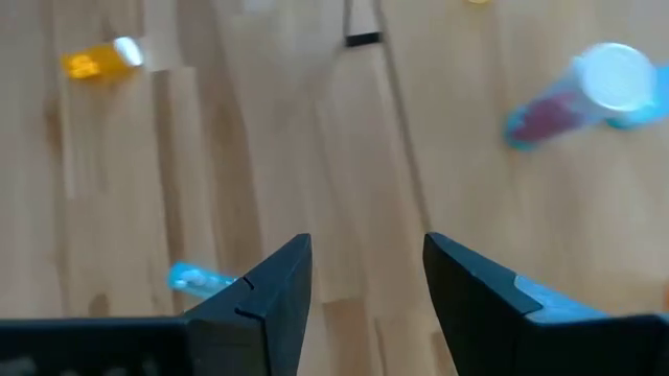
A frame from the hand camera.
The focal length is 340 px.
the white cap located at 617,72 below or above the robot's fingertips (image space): above
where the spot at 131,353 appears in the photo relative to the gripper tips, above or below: below
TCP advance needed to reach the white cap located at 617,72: 0.03 metres
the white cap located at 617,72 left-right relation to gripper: right
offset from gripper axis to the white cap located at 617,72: right 0.09 metres, up 0.05 metres
